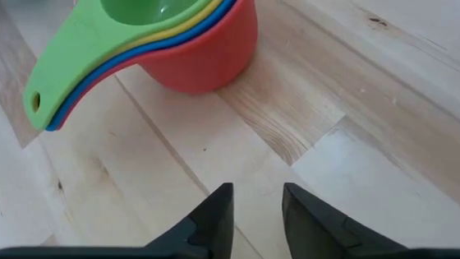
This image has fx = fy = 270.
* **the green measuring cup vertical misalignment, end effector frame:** up 7 centimeters
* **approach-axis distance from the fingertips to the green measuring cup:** 4 centimeters
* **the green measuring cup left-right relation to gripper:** left
